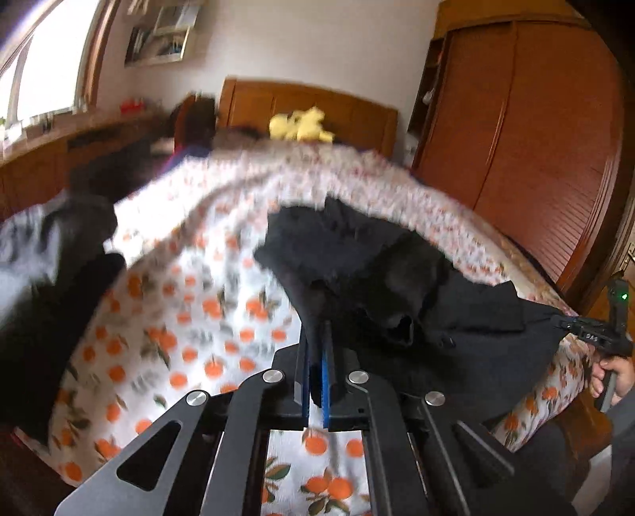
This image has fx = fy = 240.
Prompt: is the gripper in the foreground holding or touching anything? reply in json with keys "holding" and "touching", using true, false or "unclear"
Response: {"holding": false, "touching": "unclear"}

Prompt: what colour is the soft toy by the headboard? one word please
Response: yellow

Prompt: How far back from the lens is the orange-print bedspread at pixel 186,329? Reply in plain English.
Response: The distance from the camera to the orange-print bedspread at pixel 186,329 is 27.3 centimeters.

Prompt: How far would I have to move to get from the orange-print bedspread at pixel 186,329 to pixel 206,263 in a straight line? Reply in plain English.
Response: The orange-print bedspread at pixel 186,329 and pixel 206,263 are 15.4 centimeters apart.

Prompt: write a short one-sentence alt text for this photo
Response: a black gripper reaches over a bed with a fruit-print cover and a crumpled dark garment on it, in a bedroom with wooden furniture.

